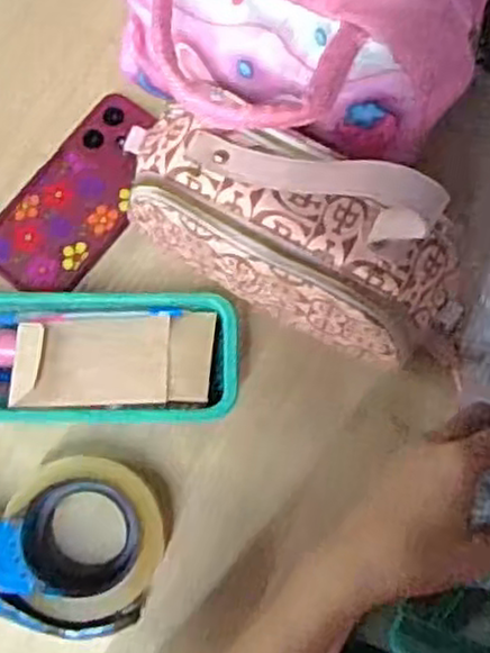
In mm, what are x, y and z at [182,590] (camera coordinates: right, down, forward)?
(-45, 191, 570)

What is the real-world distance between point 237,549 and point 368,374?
160 mm

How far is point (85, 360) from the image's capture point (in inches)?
21.68

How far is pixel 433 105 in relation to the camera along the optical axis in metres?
0.49

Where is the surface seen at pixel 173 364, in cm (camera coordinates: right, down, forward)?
(-4.9, 2.7, 54.9)

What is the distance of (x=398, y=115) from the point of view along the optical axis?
482 millimetres

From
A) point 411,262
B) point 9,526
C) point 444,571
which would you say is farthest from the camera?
point 9,526

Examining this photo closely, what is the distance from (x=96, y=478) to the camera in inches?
20.94

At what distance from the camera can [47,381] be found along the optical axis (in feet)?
1.79

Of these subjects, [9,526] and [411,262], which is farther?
[9,526]

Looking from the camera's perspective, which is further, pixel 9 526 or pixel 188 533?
pixel 188 533

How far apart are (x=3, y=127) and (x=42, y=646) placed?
400 millimetres

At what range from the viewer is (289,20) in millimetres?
454

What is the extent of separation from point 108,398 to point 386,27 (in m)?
0.29

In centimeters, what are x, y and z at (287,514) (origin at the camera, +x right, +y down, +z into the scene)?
(3.1, 13.9, 58.9)

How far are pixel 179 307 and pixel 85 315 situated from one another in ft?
0.22

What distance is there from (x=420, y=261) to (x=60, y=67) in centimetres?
35.6

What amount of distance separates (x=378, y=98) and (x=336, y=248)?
3.79 inches

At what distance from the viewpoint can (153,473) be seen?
580 mm

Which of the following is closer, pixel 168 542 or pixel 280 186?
pixel 280 186

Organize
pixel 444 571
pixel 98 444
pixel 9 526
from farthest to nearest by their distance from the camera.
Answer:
pixel 98 444 > pixel 9 526 > pixel 444 571

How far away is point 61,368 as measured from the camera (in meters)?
0.55

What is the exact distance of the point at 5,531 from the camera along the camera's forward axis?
51.4cm
